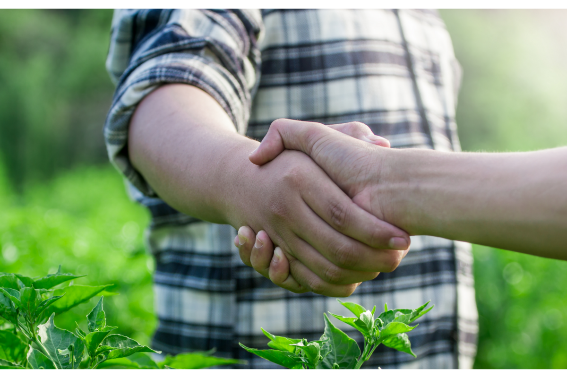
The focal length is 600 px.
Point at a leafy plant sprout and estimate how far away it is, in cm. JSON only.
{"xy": [342, 343], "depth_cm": 45.6}
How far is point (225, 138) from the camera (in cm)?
63.1
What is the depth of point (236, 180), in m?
0.61
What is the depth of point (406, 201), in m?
0.55
